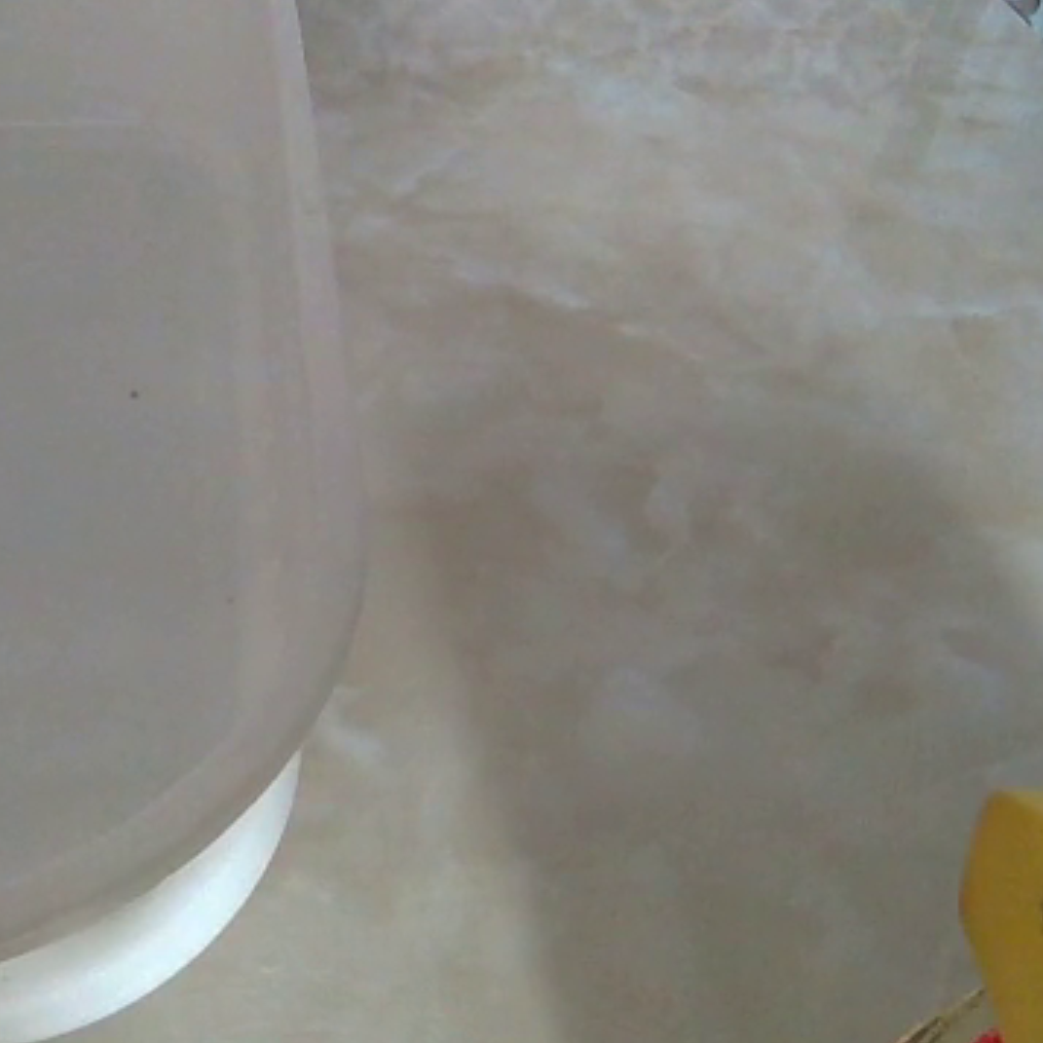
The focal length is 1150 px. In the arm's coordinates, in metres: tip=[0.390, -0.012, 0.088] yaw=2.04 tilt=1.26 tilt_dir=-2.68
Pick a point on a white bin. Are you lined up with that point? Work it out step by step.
White bin: at (311, 290)
Spot straight below the gripper: below the image
Gap right in the image ≈ -0.012 m
Gap up in the image ≈ 0.085 m
Image right, in the arm's axes = (cos(yaw), sin(yaw)) = (cos(2.04), sin(2.04)) = (-0.452, 0.892)
Image up, in the arm's axes = (-sin(yaw), cos(yaw)) = (-0.892, -0.452)
Move = gap right × image right + gap up × image up = -0.012 × (-0.452, 0.892) + 0.085 × (-0.892, -0.452) = (-0.070, -0.049) m
Goal = tip + move = (0.390, -0.012) + (-0.070, -0.049) = (0.320, -0.061) m
Length of the move = √((-0.070)² + (-0.049)²) = 0.085 m
Lined up (within 0.02 m)? 0.085 ≥ 0.02, so no
